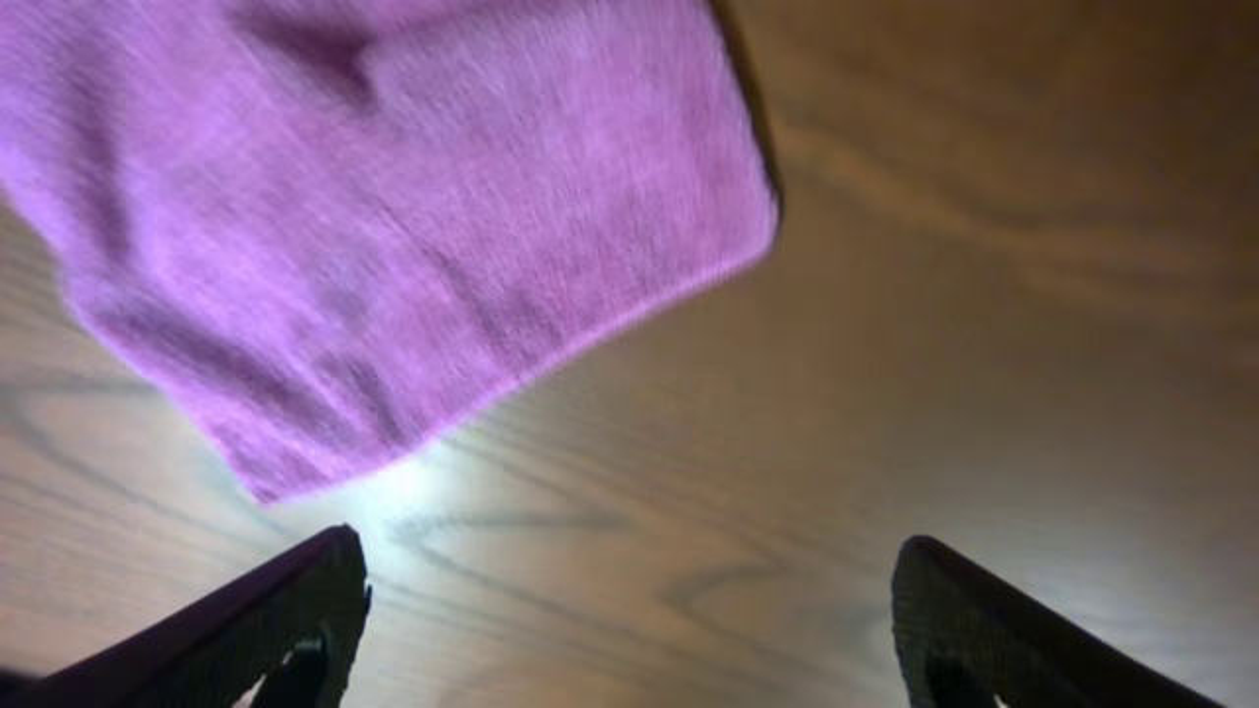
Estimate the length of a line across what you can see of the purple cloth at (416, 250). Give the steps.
Actual size ≈ 29.6 cm
Edges: (56, 250), (764, 250)
Size in pixels = 764 - 56 = 708 px
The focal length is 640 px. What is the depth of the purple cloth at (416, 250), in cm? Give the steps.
Depth = focal length * actual size / size in pixels = 640 * 29.6 / 708 = 26.8 cm
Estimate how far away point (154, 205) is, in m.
0.257
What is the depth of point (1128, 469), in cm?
31.5
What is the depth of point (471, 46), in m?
0.240
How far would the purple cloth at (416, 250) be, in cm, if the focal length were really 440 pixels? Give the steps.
Depth = focal length * actual size / size in pixels = 440 * 29.6 / 708 = 18.4 cm
